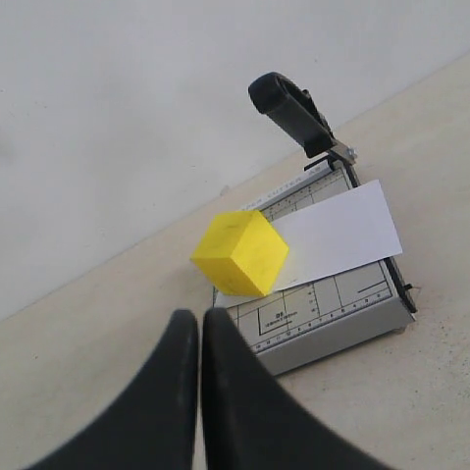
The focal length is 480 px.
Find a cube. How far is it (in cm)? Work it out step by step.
Position in the image: (241, 253)
Endpoints: (206, 231), (279, 274)
Size in pixels = √((279 - 206)² + (274 - 231)²) = 85 px
Physical size ≈ 8.3 cm
Depth = focal length · physical size / size in pixels = 480 · 8.3 / 85 = 46.9 cm
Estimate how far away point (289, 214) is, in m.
0.530
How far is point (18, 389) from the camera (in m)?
0.728
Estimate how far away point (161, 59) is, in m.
0.634
